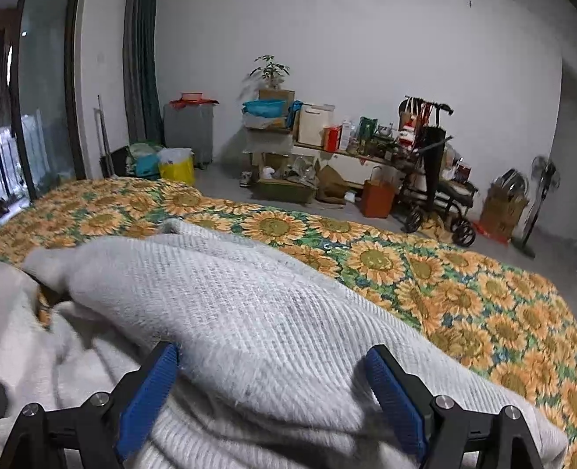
i need the depth for pixel [223, 126]
Report lengths in cm. Digits only.
239.0
Who is nearer to the camera, pixel [451, 331] or the low shelf @ [349, 166]?
pixel [451, 331]
how far is the bedspread @ [443, 279] from the sweater @ [267, 306] in real life
Report lengths in cm. Digits only.
28.6
Measure the straight-line distance from the low shelf @ [349, 166] to pixel [359, 423]. Report lengths in cm. Digits only.
206.5
Given the sweater @ [267, 306] and the bedspread @ [443, 279], return the one farther from the camera.
bedspread
Is pixel [374, 466] located more distant from the camera compared to pixel [463, 434]?
yes
